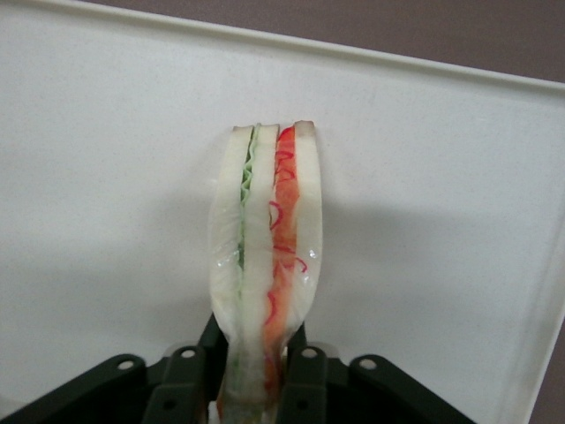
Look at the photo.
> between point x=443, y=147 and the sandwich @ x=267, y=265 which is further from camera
Point x=443, y=147 is farther.
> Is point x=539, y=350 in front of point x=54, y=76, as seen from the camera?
Nope
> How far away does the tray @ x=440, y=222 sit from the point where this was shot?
Its depth is about 211 mm.
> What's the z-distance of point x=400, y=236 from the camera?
Roughly 212 mm from the viewpoint.
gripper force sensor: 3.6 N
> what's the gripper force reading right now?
the gripper force is reading 3.6 N.
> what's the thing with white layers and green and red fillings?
a wrapped sandwich
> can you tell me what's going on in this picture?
a black gripper is holding a wrapped sandwich over a white tray.
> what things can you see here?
a wrapped sandwich, a black gripper, a white tray and a brownish surface.
